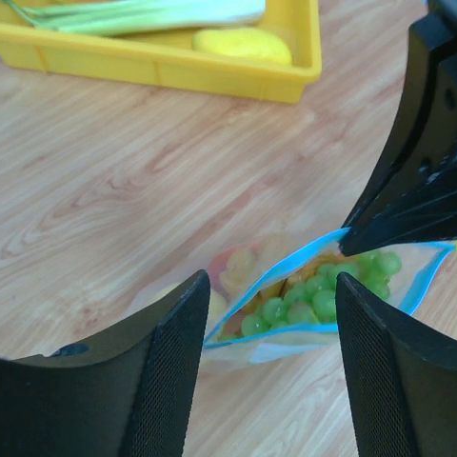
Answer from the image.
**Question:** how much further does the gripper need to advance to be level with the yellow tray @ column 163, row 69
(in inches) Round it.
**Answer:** 13 inches.

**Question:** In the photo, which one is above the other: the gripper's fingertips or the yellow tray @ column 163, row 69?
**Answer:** The yellow tray @ column 163, row 69.

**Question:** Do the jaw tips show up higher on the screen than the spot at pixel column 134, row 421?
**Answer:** Yes.

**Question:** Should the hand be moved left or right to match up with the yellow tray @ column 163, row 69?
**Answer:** Left.

